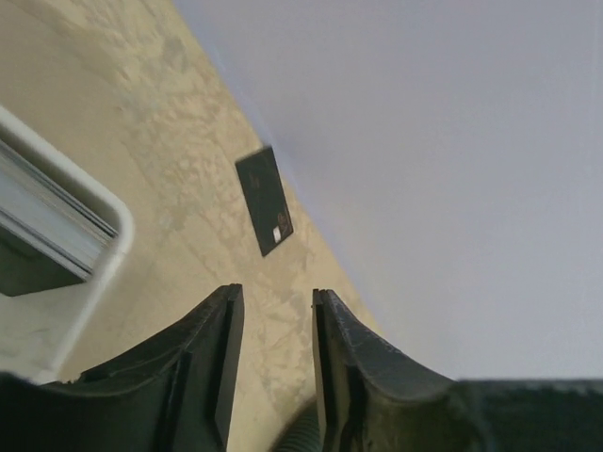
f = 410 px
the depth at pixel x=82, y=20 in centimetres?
21.6 cm

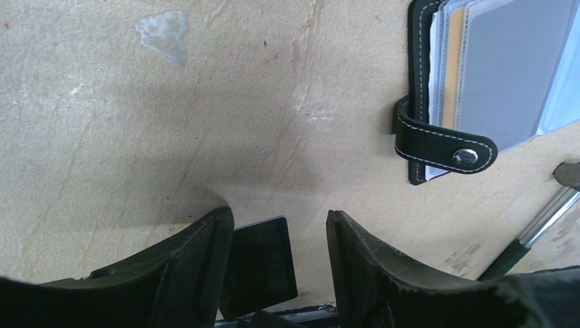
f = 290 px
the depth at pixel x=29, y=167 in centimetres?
11.0 cm

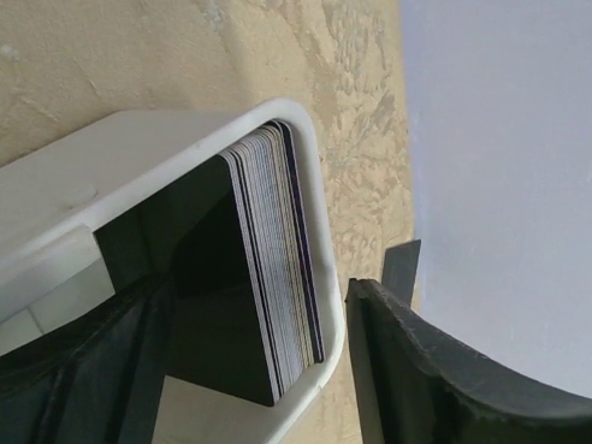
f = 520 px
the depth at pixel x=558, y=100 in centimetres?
26.7 cm

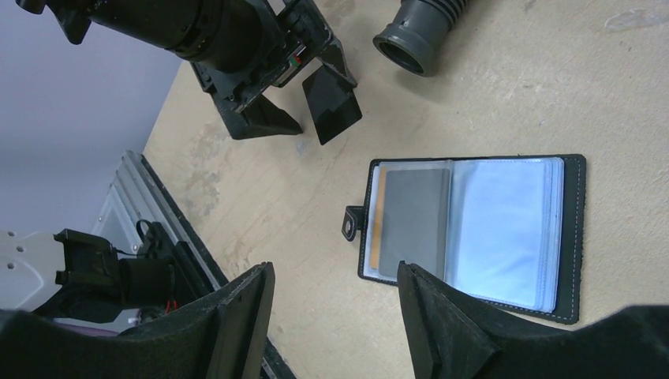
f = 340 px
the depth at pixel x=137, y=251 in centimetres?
52.4 cm

